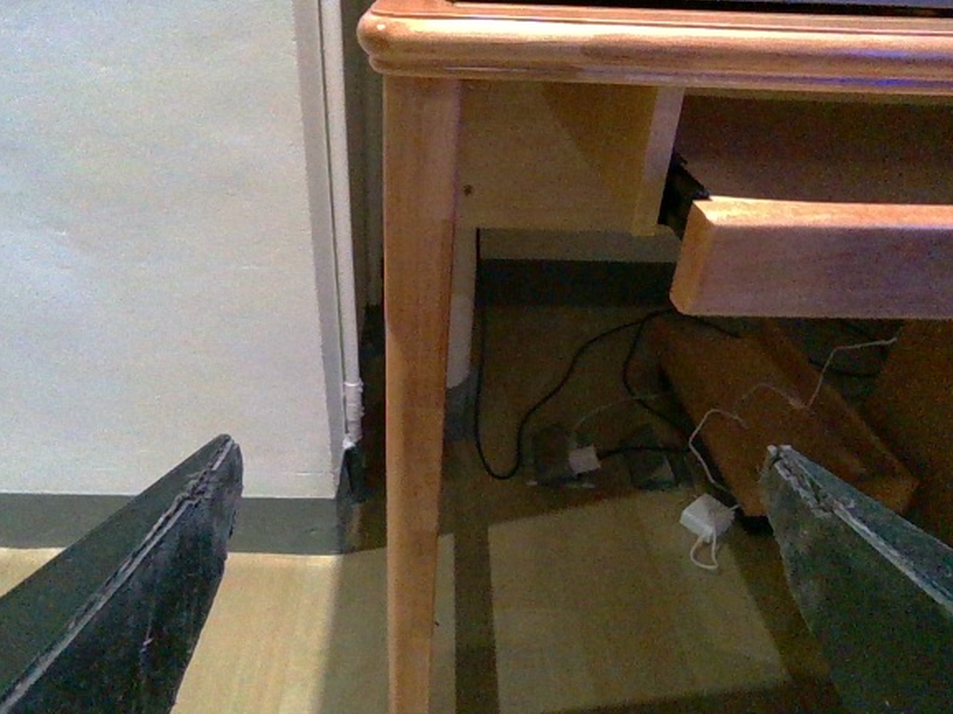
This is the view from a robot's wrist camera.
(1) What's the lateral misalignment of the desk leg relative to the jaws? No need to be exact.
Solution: 2 cm to the left.
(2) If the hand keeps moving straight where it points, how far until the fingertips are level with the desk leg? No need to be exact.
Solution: 26 cm.
